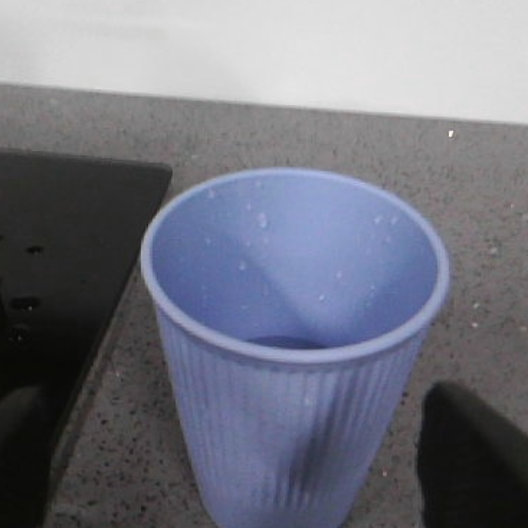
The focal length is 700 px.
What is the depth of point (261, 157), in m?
0.432
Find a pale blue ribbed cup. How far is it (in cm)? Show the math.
Location: (298, 281)
Opposite edges: (270, 168), (355, 500)
Apparent span = √((355 - 270)² + (500 - 168)²) = 343 px
Physical span ≈ 11.0 cm
Depth = focal length · physical span / apparent span = 700 · 11.0 / 343 = 22.4 cm
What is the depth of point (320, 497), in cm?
21.1
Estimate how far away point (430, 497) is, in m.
0.110
